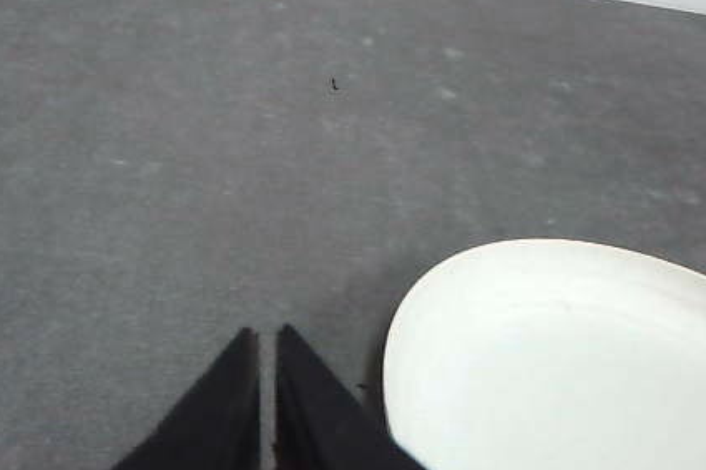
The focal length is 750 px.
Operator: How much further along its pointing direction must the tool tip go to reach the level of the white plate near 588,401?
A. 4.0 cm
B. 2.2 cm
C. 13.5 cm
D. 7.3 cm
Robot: C
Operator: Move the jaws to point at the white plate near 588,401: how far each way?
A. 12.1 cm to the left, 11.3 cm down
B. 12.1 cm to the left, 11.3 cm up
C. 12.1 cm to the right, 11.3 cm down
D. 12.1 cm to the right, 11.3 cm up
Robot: C
